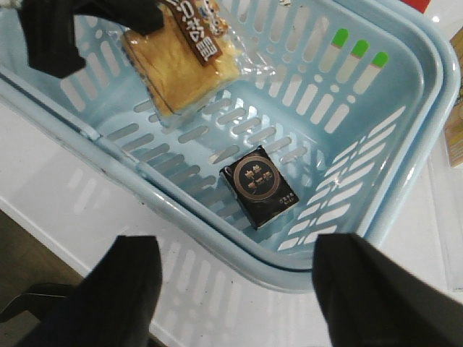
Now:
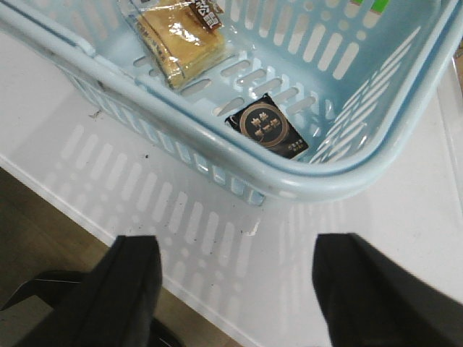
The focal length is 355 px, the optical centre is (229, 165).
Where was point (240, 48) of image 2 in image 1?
[237, 95]
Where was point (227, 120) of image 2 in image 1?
[222, 171]
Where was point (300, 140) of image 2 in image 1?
[291, 194]
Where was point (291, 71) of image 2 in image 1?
[285, 121]
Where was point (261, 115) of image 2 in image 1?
[254, 167]
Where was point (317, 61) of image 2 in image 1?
[309, 115]
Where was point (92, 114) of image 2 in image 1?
hidden
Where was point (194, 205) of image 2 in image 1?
[187, 253]
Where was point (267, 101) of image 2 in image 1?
[261, 154]
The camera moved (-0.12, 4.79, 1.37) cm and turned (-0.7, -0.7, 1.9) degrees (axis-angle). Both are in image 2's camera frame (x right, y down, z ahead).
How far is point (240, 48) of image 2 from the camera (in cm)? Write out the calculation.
In image 1: (237, 95)
Lens distortion: small
With the camera's turn undone = (237, 95) rotated by (0.7, 0.7, -1.9) degrees = (239, 90)
Disparity in y = 90 - 48 = 42 px
Pixels from centre = 90 - 165 = -75 px
Depth = (focal length * move down - pixels from centre * move ahead) / disparity = (355 * 4.79 - (-75) * 1.37) / 42 = (1700.45 - (-102.75)) / 42 = 1803.2 / 42 = 42.9 cm
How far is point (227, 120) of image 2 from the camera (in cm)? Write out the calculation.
In image 1: (222, 171)
Lens distortion: small
With the camera's turn undone = (222, 171) rotated by (0.7, 0.7, -1.9) degrees = (226, 167)
Disparity in y = 167 - 120 = 47 px
Pixels from centre = 167 - 165 = 2 px
Depth = (focal length * move down - pixels from centre * move ahead) / disparity = (355 * 4.79 - 2 * 1.37) / 47 = (1700.45 - 2.74) / 47 = 1697.71 / 47 = 36.1 cm
